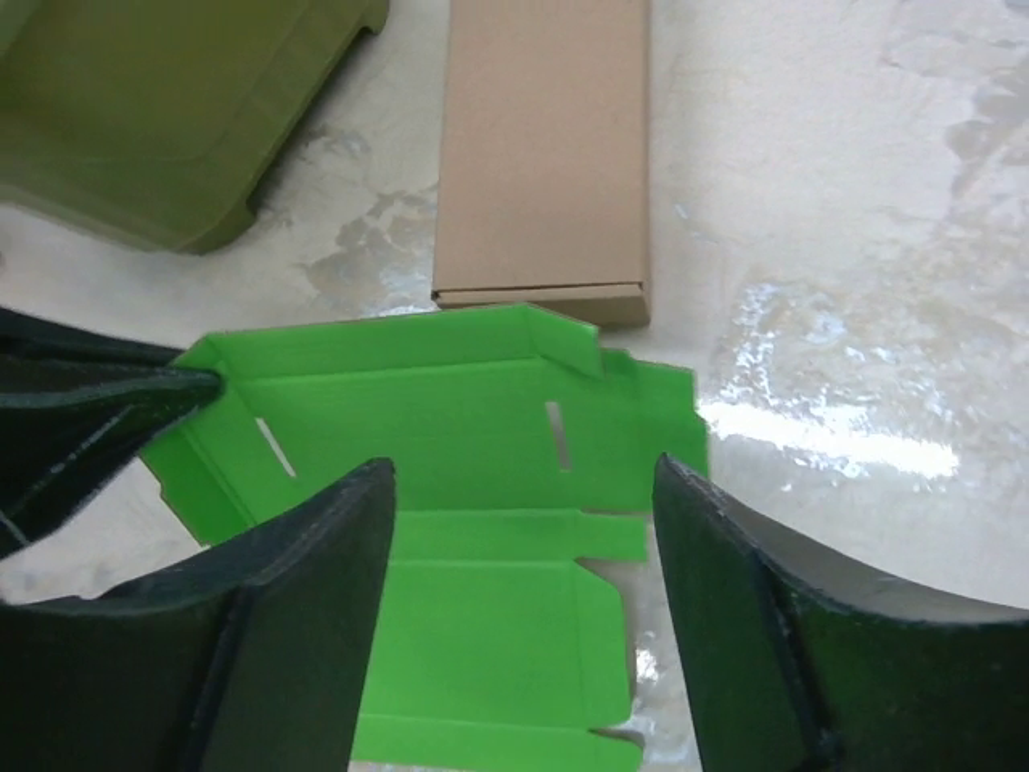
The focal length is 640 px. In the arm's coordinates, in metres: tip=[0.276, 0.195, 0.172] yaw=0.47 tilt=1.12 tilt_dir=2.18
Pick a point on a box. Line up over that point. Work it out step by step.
Box: at (544, 221)
Going straight down, the gripper lands at: (598, 498)
Offset right in the picture ≈ -0.018 m
Offset up in the picture ≈ 0.116 m
Picture right, in the arm's axes = (cos(yaw), sin(yaw)) = (cos(0.47), sin(0.47)) = (0.892, 0.453)
Picture up, in the arm's axes = (-sin(yaw), cos(yaw)) = (-0.453, 0.892)
Move = offset right × picture right + offset up × picture up = -0.018 × (0.892, 0.453) + 0.116 × (-0.453, 0.892) = (-0.069, 0.095) m
Goal = tip + move = (0.276, 0.195) + (-0.069, 0.095) = (0.207, 0.290) m
Length of the move = √((-0.069)² + 0.095²) = 0.117 m
Already lined up (within 0.02 m)? 0.117 ≥ 0.02, so no
